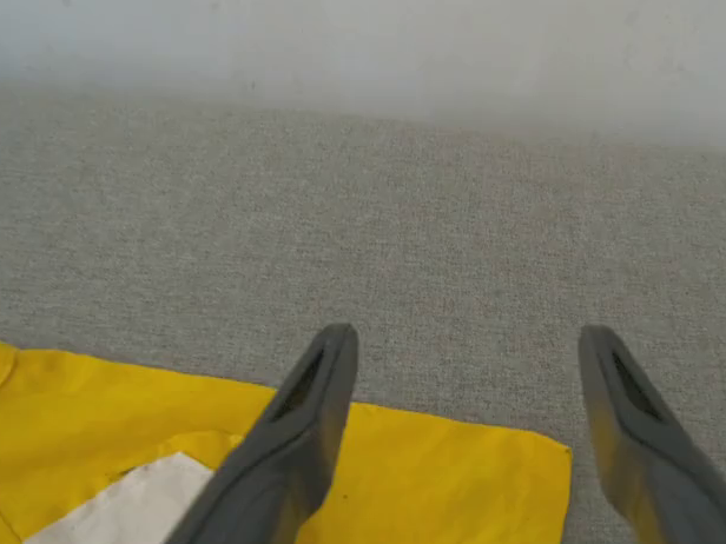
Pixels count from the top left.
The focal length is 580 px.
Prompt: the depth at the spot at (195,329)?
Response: Around 9.8 in.

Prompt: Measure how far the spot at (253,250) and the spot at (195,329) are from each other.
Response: It's about 1.8 in.

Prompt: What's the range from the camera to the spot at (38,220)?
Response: About 11.5 in.

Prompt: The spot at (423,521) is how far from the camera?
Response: I'd estimate 7.6 in.

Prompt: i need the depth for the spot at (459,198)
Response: Roughly 11.8 in.

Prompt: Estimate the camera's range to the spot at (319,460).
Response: It's about 3.4 in away.

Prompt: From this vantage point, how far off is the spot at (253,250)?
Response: Its depth is about 10.9 in.

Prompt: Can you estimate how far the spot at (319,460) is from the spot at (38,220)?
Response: Somewhere around 10.0 in.

